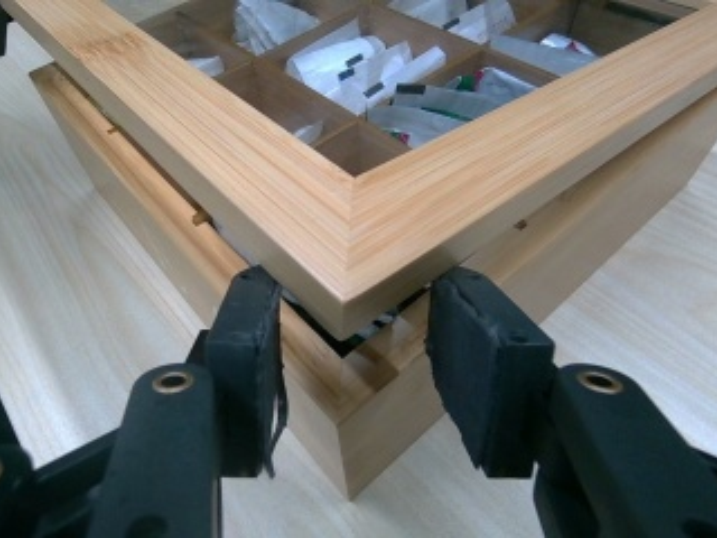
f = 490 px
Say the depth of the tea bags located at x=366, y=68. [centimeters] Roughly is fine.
22 cm
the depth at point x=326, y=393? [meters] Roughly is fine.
0.12 m
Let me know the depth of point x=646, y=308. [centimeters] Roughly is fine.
22 cm
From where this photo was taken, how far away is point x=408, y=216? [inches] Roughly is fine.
3 in
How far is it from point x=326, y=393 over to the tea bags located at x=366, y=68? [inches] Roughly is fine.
6 in
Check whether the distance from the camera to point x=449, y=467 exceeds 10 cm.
Yes
